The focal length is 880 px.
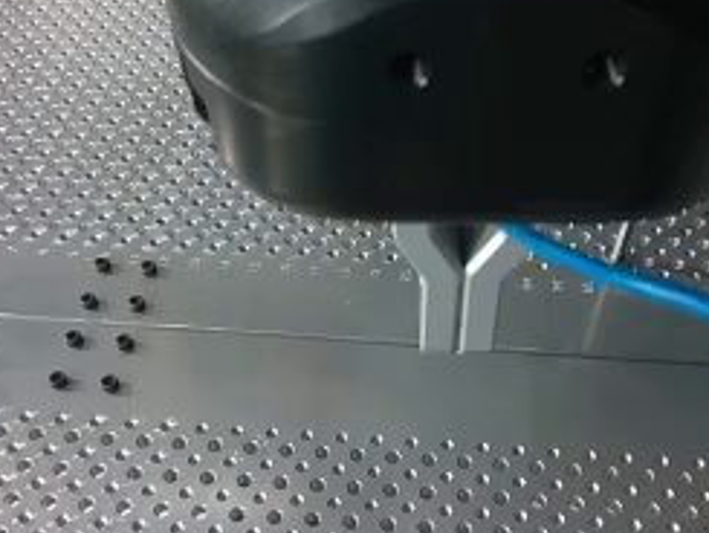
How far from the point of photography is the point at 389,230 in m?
0.603

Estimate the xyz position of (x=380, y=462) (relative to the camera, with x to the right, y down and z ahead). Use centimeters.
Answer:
(1.4, 10.8, 48.5)

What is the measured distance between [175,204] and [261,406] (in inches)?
7.17

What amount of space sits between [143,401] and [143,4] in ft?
1.368

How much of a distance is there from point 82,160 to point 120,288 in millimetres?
131

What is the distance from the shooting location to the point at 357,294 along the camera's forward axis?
1.859 feet

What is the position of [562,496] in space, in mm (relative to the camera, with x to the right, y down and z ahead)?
(113, 125, 469)

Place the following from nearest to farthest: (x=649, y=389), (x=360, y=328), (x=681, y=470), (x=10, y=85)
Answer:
(x=681, y=470) < (x=649, y=389) < (x=360, y=328) < (x=10, y=85)

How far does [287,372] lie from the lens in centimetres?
52.6

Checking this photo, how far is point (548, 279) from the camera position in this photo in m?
0.572

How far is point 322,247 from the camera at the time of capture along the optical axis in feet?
1.945

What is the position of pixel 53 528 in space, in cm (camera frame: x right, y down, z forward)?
(-15.6, 13.6, 46.3)

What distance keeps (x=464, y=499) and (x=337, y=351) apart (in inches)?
4.73

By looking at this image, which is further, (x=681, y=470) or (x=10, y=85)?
(x=10, y=85)

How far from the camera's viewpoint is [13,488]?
480mm

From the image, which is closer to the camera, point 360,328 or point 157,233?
point 360,328

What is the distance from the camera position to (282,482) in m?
0.482

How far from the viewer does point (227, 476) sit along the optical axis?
1.578 feet

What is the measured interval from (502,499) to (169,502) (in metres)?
0.179

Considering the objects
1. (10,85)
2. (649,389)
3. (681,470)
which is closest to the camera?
(681,470)

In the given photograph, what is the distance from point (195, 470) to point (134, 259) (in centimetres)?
16.6

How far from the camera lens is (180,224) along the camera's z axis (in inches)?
23.99

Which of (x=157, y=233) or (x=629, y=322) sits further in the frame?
(x=157, y=233)
